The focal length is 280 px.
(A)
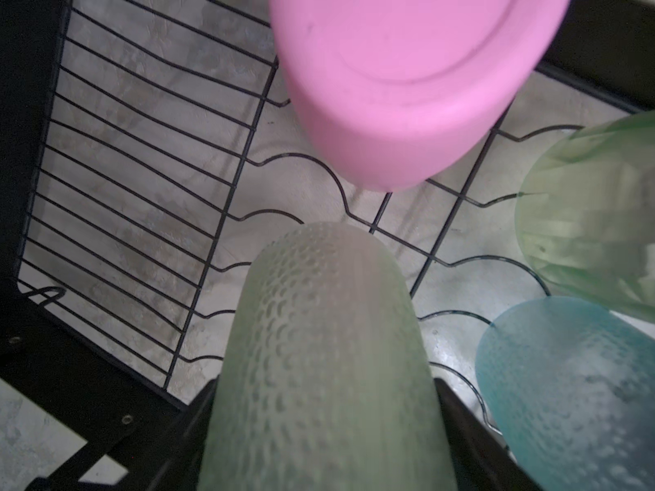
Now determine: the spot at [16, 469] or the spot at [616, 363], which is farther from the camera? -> The spot at [16, 469]
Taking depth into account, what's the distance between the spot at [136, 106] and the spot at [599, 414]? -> 0.288 m
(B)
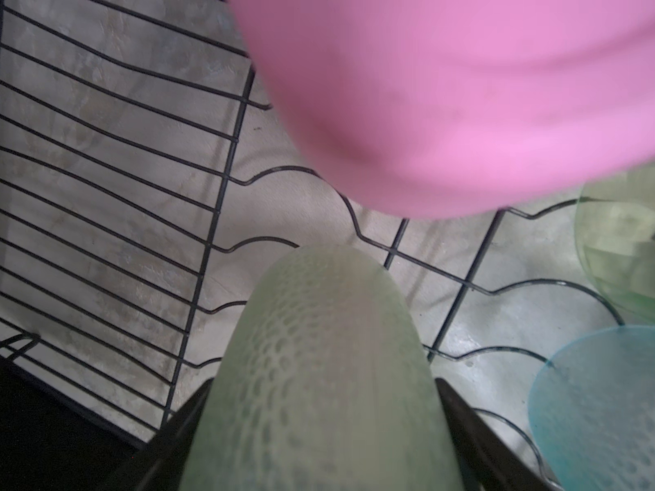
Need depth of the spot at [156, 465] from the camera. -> 0.062 m
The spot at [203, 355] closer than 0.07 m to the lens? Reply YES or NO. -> NO
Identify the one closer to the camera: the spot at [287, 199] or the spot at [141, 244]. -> The spot at [287, 199]
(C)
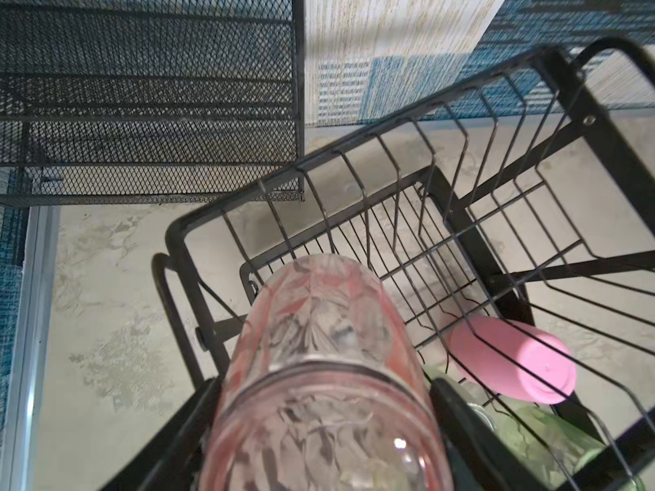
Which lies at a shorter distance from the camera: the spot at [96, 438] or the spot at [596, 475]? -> The spot at [596, 475]
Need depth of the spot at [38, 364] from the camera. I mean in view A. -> 0.185 m
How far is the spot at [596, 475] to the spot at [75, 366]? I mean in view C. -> 0.499 m
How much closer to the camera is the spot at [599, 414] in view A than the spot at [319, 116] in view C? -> 0.331 m
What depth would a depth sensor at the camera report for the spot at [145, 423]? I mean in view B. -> 0.202 m
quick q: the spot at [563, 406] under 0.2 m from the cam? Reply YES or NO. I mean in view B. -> YES
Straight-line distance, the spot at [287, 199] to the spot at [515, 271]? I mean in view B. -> 0.121 m
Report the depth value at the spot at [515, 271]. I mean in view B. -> 0.138 m
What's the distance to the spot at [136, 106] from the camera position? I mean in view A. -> 0.193 m
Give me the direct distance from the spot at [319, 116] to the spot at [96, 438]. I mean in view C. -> 0.496 m
